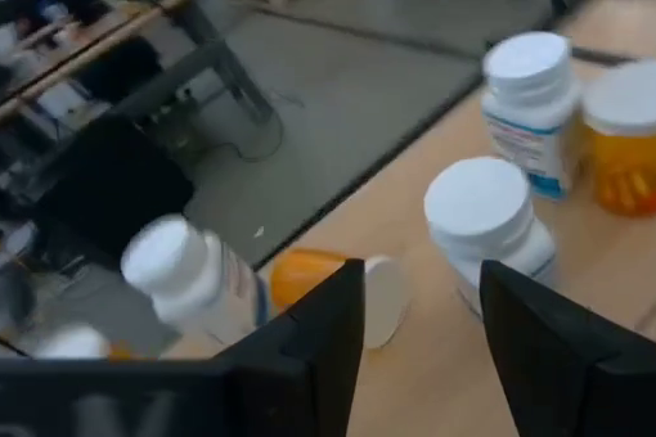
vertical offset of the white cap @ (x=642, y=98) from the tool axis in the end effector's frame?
Shift 1.6 in up.
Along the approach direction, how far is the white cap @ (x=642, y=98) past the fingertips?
3.4 in in the pointing direction.
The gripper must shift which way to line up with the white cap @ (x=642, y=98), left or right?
The white cap @ (x=642, y=98)? right.
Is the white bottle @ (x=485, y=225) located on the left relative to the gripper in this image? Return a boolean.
false
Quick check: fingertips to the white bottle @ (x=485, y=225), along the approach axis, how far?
1.4 in in the pointing direction.
